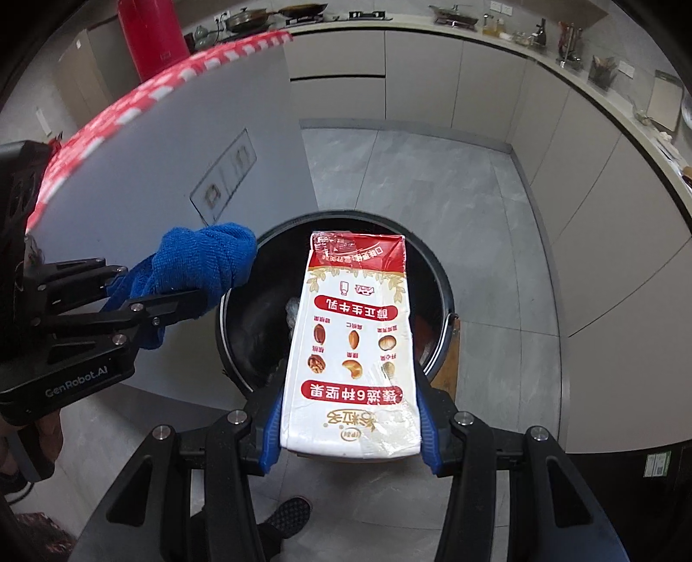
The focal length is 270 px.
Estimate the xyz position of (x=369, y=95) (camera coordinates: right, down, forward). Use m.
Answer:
(0.130, -1.280, 1.316)

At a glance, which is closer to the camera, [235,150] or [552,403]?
[235,150]

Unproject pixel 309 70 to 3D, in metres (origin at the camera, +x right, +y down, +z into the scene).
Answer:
(-0.243, -1.425, 1.196)

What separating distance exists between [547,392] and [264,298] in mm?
1045

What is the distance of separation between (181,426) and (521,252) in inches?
64.86

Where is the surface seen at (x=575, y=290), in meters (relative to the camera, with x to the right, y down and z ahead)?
(0.879, -0.029, 0.749)

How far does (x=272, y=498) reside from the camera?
0.69m

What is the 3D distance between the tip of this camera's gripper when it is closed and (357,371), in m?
0.03

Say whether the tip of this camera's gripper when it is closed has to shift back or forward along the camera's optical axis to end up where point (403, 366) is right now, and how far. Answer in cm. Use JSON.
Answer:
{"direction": "back", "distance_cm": 3.1}

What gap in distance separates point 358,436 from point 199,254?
0.393 ft

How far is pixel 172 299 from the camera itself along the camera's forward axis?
0.388 ft

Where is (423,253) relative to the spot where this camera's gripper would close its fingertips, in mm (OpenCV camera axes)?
(78, -84, 141)

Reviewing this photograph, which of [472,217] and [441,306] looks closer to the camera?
[441,306]

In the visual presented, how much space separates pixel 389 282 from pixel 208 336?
38.9 centimetres

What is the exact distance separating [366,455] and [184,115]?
1.288ft

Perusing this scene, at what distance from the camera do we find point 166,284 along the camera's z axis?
0.387 ft

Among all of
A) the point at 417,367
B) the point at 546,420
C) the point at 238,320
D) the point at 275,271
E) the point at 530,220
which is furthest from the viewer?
the point at 530,220

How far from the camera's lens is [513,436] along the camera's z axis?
0.07m

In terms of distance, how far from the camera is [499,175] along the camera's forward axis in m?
1.29

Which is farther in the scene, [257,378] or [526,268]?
[526,268]

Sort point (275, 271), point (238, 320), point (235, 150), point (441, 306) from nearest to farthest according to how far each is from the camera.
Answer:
point (441, 306), point (238, 320), point (275, 271), point (235, 150)

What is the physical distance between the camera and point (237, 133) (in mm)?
362

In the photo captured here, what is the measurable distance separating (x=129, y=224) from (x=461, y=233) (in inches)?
46.94

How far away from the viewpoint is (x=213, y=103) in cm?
27.3

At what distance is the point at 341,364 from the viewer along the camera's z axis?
98 millimetres

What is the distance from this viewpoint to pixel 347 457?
0.08 meters

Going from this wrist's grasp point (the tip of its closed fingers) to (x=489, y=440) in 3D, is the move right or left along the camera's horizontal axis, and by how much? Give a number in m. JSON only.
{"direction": "right", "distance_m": 0.040}
